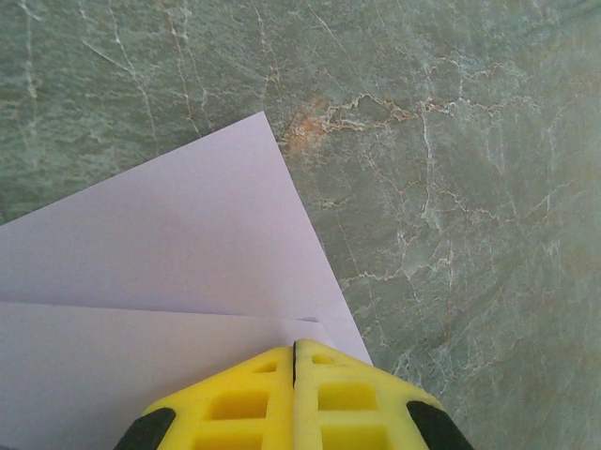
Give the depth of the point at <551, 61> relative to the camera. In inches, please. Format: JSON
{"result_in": 9.5}
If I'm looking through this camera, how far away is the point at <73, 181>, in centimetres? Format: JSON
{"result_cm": 6.7}
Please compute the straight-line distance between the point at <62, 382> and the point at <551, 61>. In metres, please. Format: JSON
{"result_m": 0.307}
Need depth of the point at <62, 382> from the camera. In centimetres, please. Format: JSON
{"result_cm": 6.5}
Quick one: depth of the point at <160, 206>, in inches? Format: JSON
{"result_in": 3.0}
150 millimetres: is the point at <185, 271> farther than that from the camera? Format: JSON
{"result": false}
